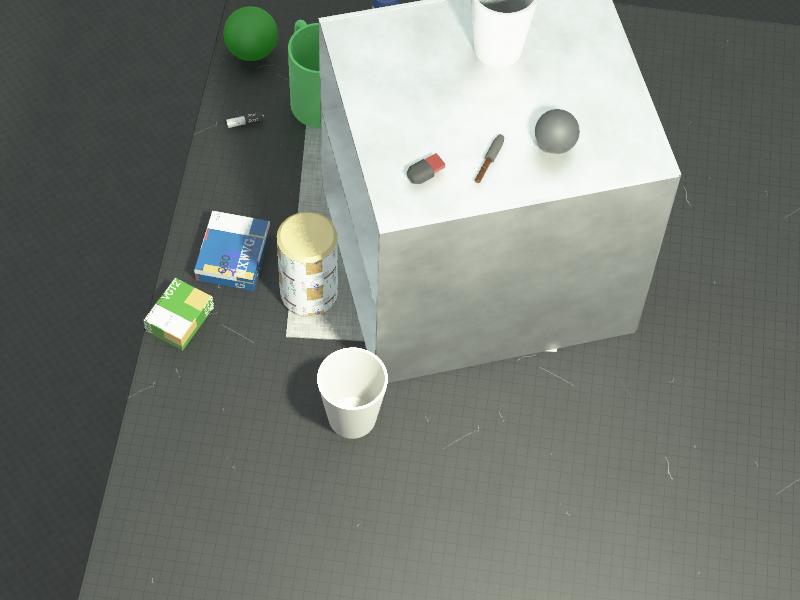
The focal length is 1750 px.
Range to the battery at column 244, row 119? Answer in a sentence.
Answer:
Measured from the camera, the battery at column 244, row 119 is 2.12m away.
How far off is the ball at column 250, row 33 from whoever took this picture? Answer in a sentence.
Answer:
The z-distance from the camera to the ball at column 250, row 33 is 2.12m.
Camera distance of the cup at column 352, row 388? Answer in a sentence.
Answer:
From the viewpoint of this photo, the cup at column 352, row 388 is 1.92m away.
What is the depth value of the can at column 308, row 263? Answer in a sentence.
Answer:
The can at column 308, row 263 appears at a camera distance of 1.89m.
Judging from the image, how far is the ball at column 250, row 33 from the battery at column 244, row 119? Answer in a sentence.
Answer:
The ball at column 250, row 33 and the battery at column 244, row 119 are 0.11m apart.
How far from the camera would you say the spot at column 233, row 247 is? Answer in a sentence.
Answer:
The spot at column 233, row 247 sits 2.01m from the camera.
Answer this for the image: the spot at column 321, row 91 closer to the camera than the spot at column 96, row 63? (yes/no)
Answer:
Yes.
